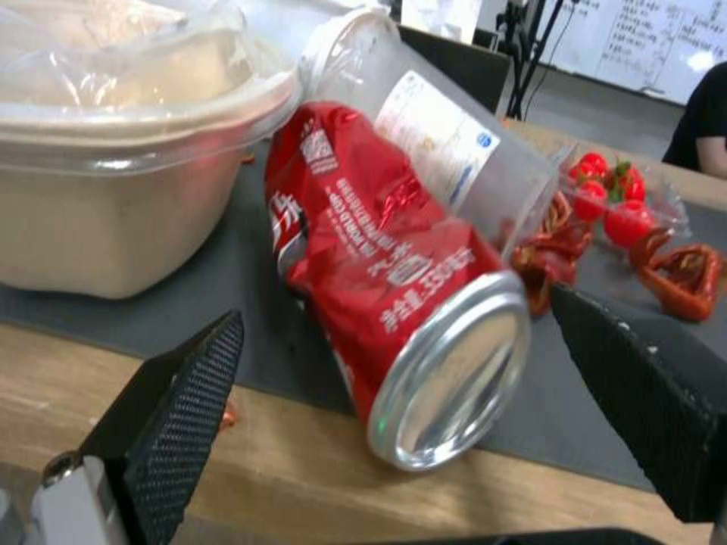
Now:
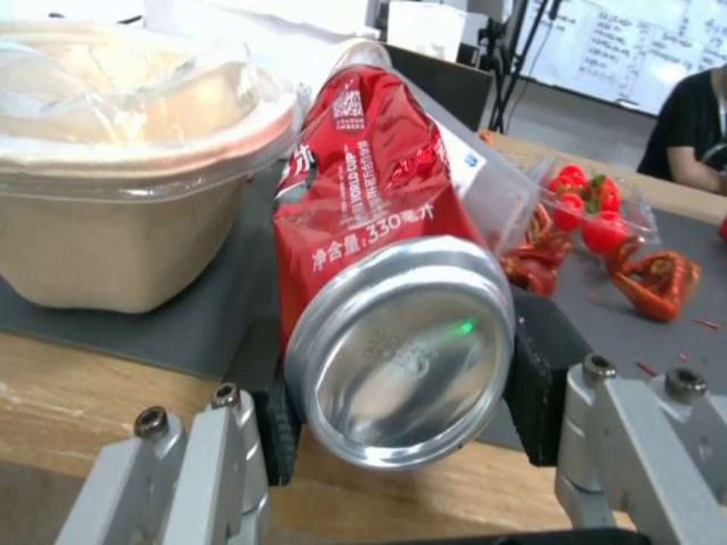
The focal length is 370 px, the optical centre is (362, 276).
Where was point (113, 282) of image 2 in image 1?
[90, 264]
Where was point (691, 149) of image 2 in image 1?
[721, 140]
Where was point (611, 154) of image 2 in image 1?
[635, 143]
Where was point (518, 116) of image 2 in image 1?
[536, 104]
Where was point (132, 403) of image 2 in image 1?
[103, 397]
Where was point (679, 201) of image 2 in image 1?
[709, 193]
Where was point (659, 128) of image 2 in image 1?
[687, 117]
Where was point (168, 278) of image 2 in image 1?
[151, 261]
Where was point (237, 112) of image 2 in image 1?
[229, 82]
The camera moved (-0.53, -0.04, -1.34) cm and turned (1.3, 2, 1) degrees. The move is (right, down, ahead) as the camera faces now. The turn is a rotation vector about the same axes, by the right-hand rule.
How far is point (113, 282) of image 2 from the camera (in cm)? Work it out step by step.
In image 1: (90, 264)
Lens distortion: small
Corrected for the turn = (90, 264) rotated by (-1.3, -2, -1) degrees = (70, 277)
Parallax in x = 70 - 113 = -43 px
Pixels from centre = 70 - 362 = -292 px
Depth = (focal length · move right - pixels from centre · move ahead) / parallax = (370 · (-0.53) - (-292) · (-1.34)) / (-43) = (-196.1 - 391.28) / (-43) = -587.38 / (-43) = 13.7 cm
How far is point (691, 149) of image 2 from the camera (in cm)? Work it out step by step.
In image 1: (721, 140)
Lens distortion: small, but non-square pixels can throw off triangulation
Depth by eye ≈ 173.3 cm
